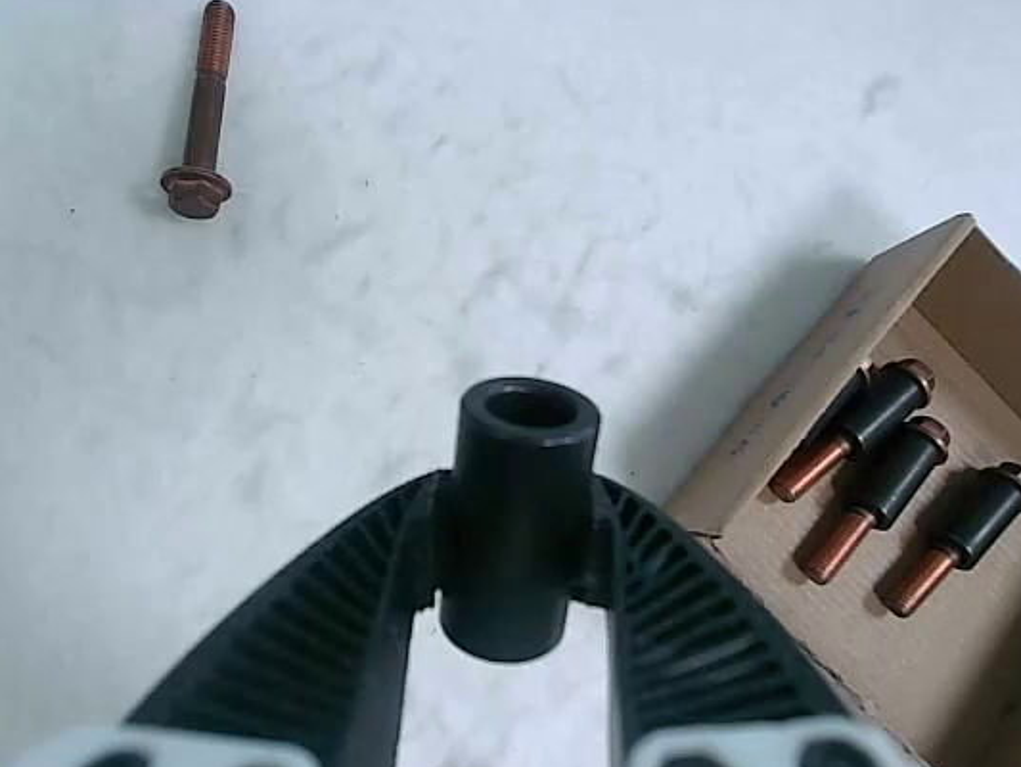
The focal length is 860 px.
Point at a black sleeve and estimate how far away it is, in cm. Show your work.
Position in the image: (520, 547)
Endpoints: (522, 378), (522, 662)
Span in pixels = 662 - 378 = 284 px
Actual span ≈ 4.3 cm
Distance from the camera = focal length · actual span / span in pixels = 860 · 4.3 / 284 = 13.0 cm
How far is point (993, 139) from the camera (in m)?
0.367
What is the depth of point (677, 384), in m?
0.305
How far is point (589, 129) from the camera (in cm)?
31.7
